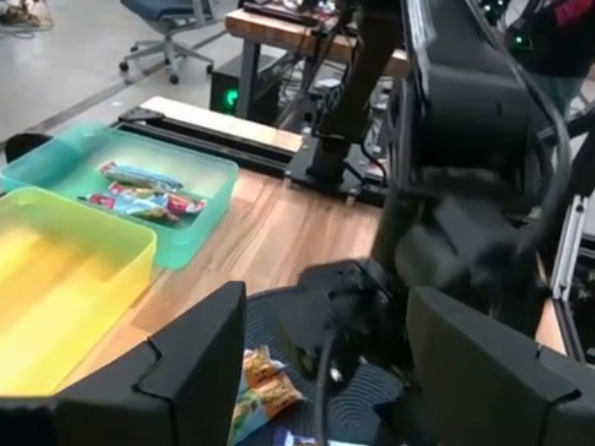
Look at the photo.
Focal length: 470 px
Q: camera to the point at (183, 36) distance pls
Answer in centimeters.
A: That's 452.6 centimeters.
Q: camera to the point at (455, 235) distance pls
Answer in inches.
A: Approximately 9.8 inches.
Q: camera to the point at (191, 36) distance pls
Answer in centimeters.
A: Somewhere near 457.6 centimeters.
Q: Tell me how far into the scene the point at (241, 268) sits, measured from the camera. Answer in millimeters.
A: It's 625 millimeters away.
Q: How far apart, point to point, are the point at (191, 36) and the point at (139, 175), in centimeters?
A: Looks like 430.2 centimeters.
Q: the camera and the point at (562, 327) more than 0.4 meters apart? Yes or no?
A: yes
